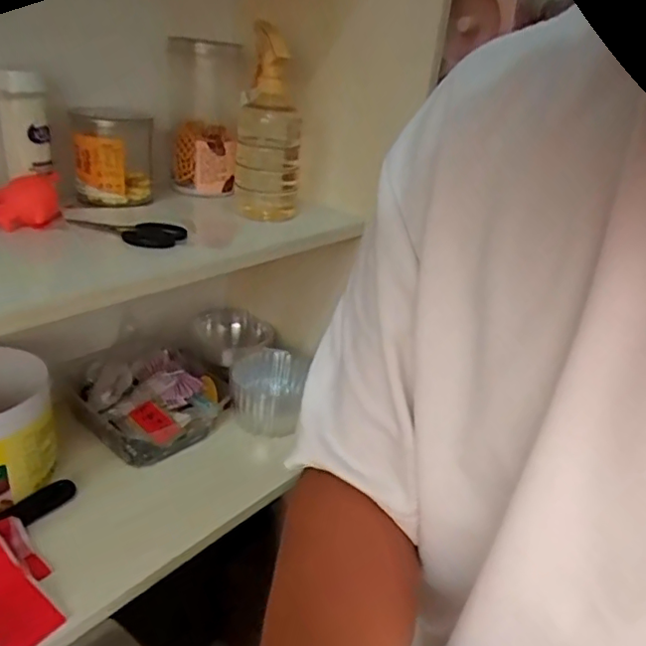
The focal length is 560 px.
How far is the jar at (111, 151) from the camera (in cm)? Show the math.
Opposite edges: (111, 108), (111, 207)
Actual size ≈ 10.7 cm
Size in pixels = 207 − 108 = 99 px
Depth = focal length × actual size ÷ size in pixels = 560 × 10.7 ÷ 99 = 60.5 cm
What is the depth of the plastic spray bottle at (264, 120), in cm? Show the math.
Opposite edges: (274, 25), (265, 221)
Actual size ≈ 21.8 cm
Size in pixels = √((274 − 265)² + (221 − 25)²) = 196 px
Depth = focal length × actual size ÷ size in pixels = 560 × 21.8 ÷ 196 = 62.3 cm
